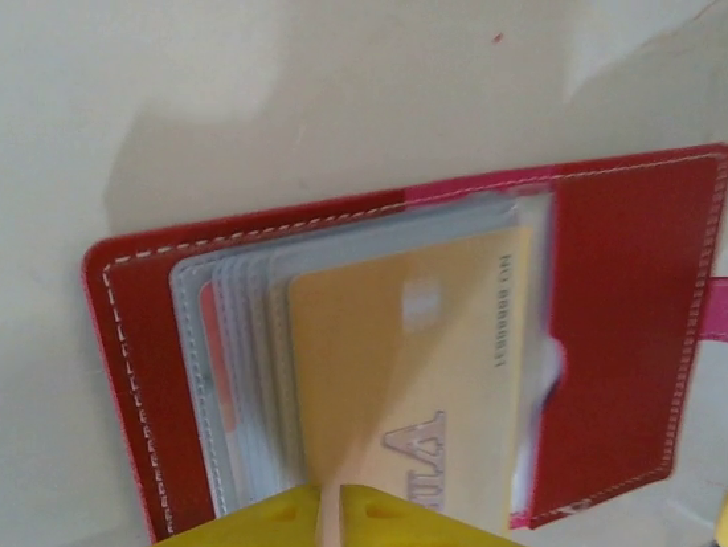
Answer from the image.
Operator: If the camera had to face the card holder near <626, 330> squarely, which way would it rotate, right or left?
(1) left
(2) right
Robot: (2)
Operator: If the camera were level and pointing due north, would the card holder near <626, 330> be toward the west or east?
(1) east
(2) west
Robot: (1)
